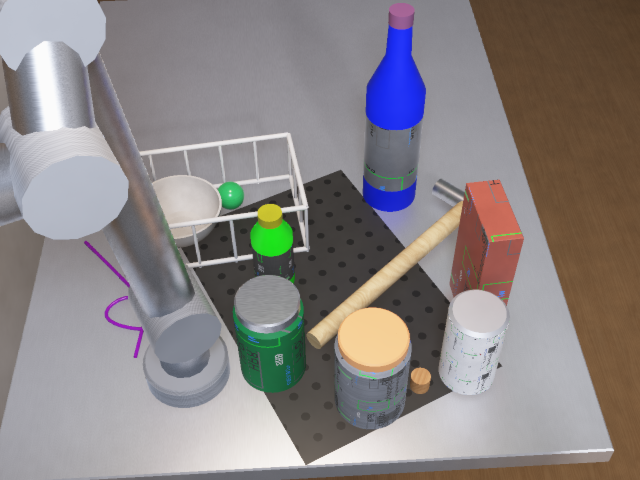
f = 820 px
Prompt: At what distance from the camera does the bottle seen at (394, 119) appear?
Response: ~1029mm.

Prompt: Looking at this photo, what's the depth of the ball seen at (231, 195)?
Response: ~1131mm.

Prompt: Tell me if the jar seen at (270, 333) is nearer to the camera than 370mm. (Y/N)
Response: N.

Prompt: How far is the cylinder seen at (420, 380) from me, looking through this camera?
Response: ~943mm.

